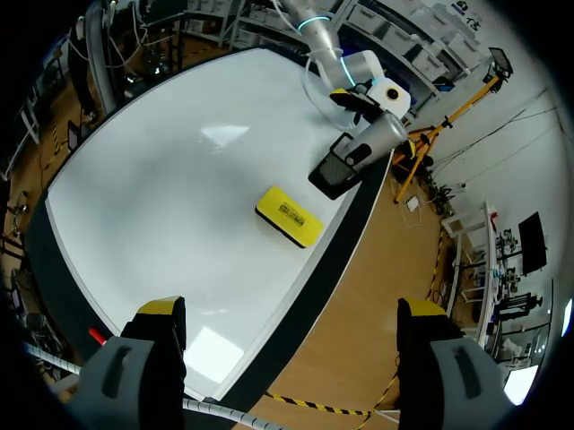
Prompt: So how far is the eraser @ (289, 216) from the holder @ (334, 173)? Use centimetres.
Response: Approximately 11.3 cm

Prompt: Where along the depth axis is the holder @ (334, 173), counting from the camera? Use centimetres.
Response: Approximately 32.5 cm

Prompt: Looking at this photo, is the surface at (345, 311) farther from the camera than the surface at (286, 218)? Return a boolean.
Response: True

